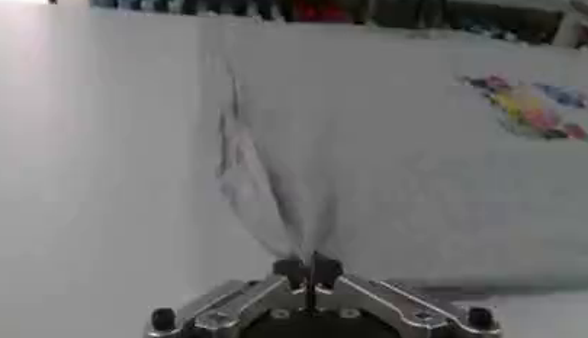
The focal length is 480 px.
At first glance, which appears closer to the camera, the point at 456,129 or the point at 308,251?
the point at 308,251

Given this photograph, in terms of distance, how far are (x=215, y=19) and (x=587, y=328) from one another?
475 mm

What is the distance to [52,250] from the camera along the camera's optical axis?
228mm

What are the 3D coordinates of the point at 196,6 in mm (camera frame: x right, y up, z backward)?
(-277, 462, -1333)

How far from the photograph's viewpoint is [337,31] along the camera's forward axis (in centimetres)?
59.0

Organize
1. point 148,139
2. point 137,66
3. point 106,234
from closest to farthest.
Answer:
point 106,234
point 148,139
point 137,66

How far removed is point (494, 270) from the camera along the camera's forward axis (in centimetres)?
25.7

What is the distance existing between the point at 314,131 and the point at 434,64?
0.797 ft

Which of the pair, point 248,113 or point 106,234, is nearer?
point 106,234

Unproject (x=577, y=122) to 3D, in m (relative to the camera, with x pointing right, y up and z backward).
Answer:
(0.265, 0.044, -0.455)

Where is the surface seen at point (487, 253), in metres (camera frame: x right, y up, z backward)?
(0.106, -0.046, -0.268)

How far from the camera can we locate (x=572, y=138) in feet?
1.385

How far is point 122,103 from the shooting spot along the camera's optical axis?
36.3 centimetres

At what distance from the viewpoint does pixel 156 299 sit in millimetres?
214

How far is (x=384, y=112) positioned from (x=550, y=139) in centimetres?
14.3

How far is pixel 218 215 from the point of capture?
26.7cm

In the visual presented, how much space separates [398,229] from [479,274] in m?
0.048

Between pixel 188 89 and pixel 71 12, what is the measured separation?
22.8cm

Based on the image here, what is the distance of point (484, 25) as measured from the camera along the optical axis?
1.517 meters

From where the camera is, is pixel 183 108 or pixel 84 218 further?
pixel 183 108

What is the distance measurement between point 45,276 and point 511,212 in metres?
0.269

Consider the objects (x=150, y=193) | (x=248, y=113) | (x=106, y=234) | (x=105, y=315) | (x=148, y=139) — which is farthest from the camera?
(x=248, y=113)

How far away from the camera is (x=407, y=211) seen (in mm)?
293
